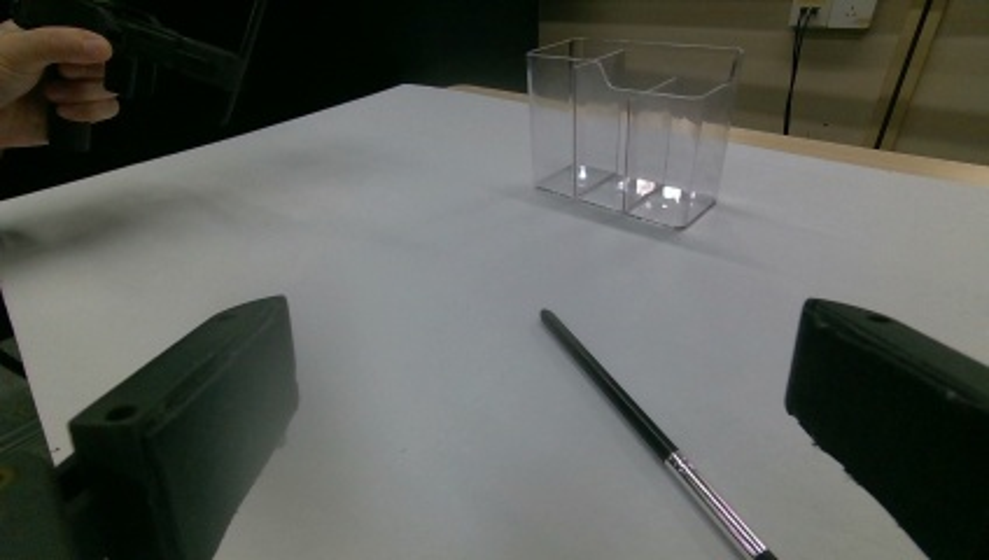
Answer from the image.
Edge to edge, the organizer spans 13.1 cm.
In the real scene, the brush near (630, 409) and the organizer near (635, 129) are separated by 18.3 cm, point to point.
